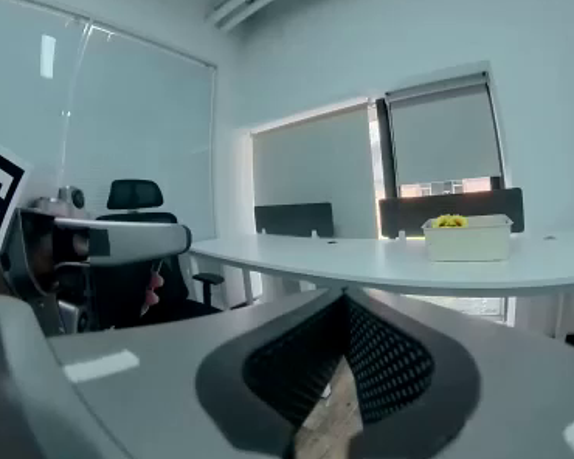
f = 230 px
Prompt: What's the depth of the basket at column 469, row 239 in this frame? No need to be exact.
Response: about 0.7 m

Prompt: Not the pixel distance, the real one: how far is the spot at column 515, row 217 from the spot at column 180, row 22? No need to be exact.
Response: about 2.9 m

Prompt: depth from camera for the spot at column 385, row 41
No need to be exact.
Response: about 1.1 m

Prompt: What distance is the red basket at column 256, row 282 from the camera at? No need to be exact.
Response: I don't see a red basket.

